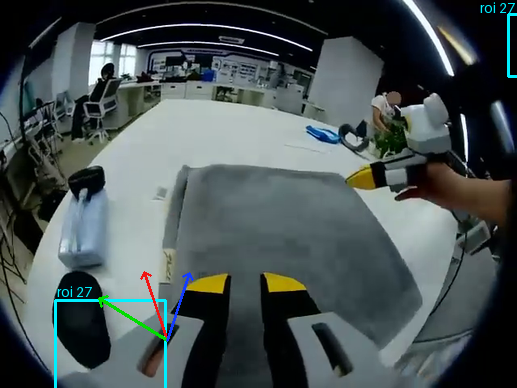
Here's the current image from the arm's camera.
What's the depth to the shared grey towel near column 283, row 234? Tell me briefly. Depth: 8.7 in.
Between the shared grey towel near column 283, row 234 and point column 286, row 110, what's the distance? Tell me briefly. roughly 105.2 in
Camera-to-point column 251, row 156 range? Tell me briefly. I'd estimate 15.0 in.
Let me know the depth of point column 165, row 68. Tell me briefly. 160.9 in from the camera.
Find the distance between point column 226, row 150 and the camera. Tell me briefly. It's about 15.0 in away.
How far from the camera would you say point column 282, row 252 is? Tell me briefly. I'd say 7.8 in.
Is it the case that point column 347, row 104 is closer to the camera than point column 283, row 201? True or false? false
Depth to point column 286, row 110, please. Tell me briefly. 96.1 in or so.
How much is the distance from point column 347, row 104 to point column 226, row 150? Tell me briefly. 130.9 in
